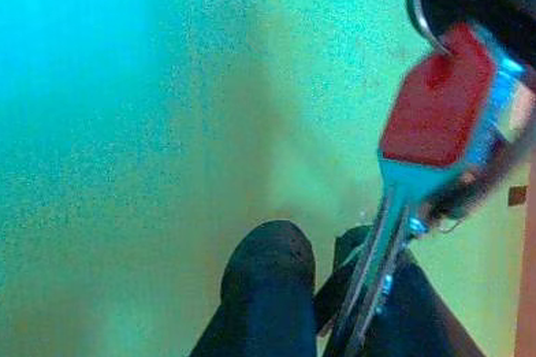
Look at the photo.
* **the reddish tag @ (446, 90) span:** 2 centimeters
